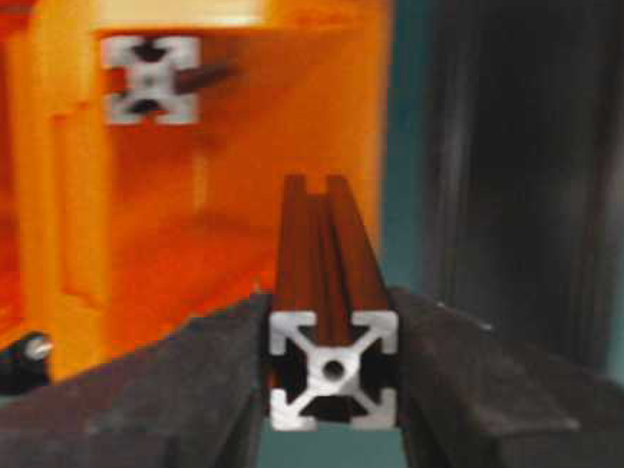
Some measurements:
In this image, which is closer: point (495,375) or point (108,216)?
For point (495,375) versus point (108,216), closer to the camera is point (495,375).
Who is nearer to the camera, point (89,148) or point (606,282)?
Depth-wise, of point (89,148) and point (606,282), the nearer is point (89,148).
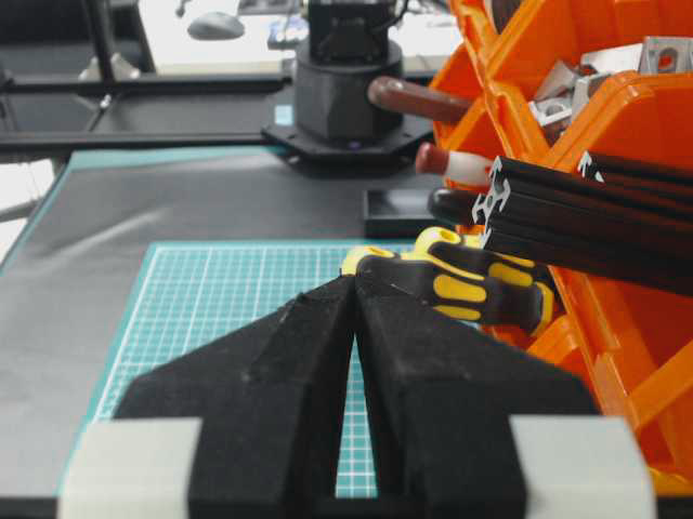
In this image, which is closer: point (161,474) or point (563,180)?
For point (161,474) versus point (563,180), closer to the camera is point (161,474).
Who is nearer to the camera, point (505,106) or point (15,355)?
Depth-wise, of point (505,106) and point (15,355), the nearer is point (505,106).
